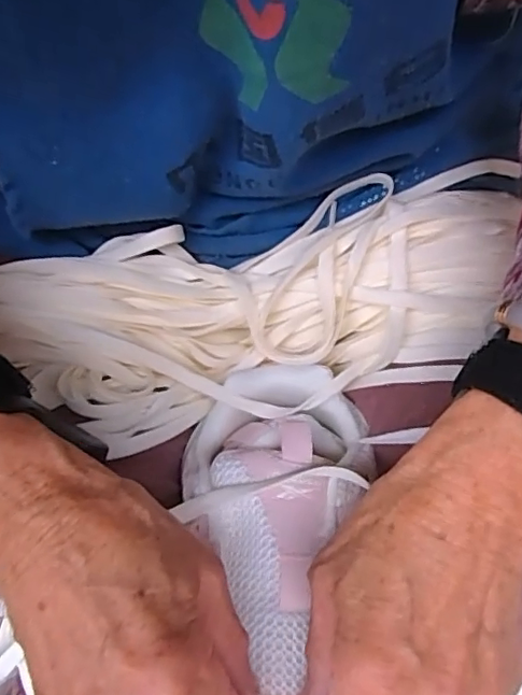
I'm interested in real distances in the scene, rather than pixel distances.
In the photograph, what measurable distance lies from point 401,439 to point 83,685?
0.597 feet

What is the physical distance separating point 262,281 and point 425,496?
164mm

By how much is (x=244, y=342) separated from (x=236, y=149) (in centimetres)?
11.0

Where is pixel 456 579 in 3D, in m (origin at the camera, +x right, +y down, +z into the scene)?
(0.064, 0.076, 0.195)

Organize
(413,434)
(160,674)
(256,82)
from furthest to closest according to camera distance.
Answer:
(413,434) → (256,82) → (160,674)

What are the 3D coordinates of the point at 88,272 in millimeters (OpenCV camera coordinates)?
(-91, -39, 321)

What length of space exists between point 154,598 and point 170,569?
1.1cm

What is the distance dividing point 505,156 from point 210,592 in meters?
0.30

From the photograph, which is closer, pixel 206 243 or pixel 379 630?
pixel 379 630

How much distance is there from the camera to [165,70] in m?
0.25

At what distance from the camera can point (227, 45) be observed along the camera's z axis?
247 mm

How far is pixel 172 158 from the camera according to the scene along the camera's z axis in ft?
0.91

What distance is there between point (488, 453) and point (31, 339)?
0.22 m

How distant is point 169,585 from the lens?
7.50 inches

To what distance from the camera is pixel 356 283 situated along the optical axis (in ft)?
1.03

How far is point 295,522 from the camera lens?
0.884 feet

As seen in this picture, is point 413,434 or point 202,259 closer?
point 413,434

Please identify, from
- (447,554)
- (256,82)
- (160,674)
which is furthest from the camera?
(256,82)

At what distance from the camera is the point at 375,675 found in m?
0.18

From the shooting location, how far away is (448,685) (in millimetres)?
186

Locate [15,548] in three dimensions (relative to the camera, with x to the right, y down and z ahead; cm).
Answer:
(-8.0, 6.5, 19.6)

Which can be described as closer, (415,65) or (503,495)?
(503,495)

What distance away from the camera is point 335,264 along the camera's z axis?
320 millimetres
